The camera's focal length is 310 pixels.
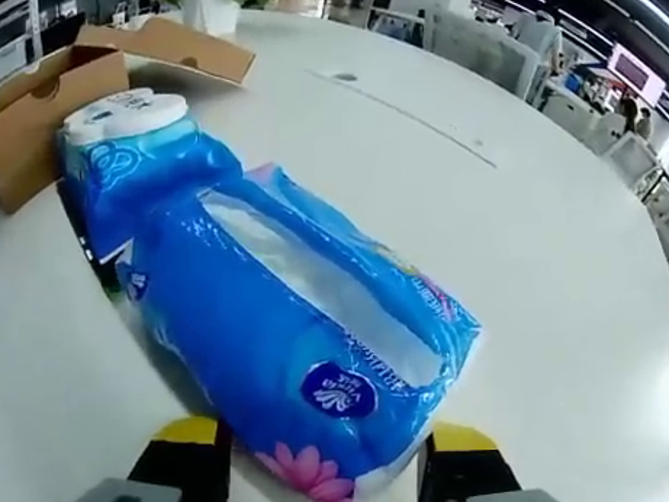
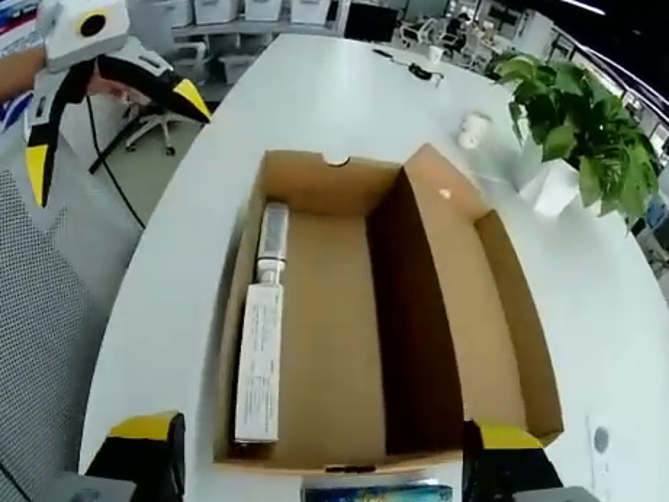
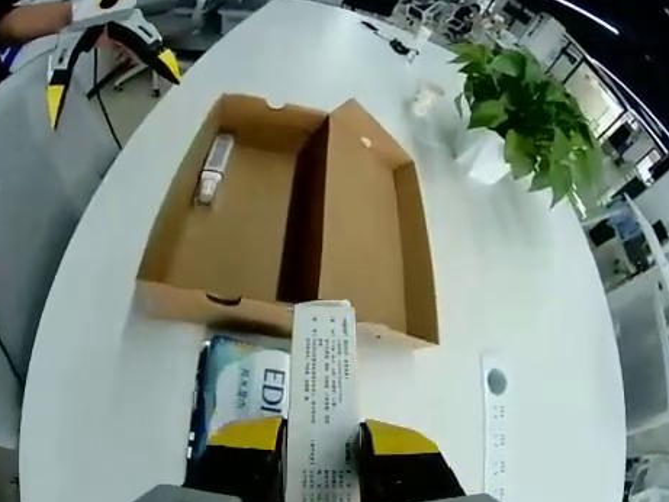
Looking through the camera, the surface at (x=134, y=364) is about 242 mm away.
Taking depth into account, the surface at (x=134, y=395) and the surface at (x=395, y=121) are 671 mm apart.
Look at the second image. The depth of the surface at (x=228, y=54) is 1974 mm.
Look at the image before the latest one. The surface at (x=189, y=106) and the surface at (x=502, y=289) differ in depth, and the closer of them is the surface at (x=189, y=106).
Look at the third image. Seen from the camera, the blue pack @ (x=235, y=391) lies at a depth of 208 mm.
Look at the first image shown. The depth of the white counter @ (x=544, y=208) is 284 mm.
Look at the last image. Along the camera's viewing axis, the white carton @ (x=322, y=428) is 95 mm out.
